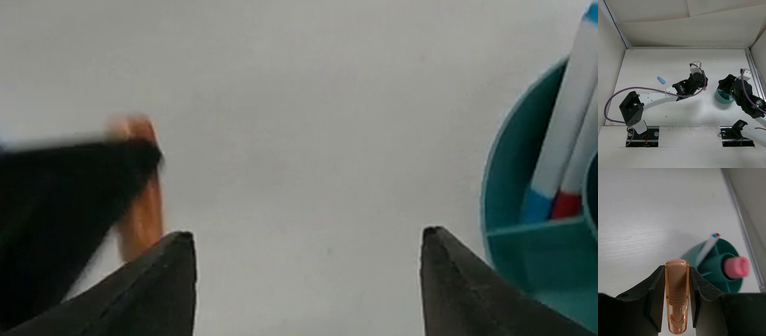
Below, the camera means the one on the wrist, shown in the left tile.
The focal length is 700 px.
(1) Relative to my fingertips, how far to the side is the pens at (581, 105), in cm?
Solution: right 10.8 centimeters
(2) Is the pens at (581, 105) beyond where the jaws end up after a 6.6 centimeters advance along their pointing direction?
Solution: yes
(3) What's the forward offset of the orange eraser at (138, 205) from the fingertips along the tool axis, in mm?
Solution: 52 millimeters
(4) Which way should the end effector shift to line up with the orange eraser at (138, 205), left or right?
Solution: left
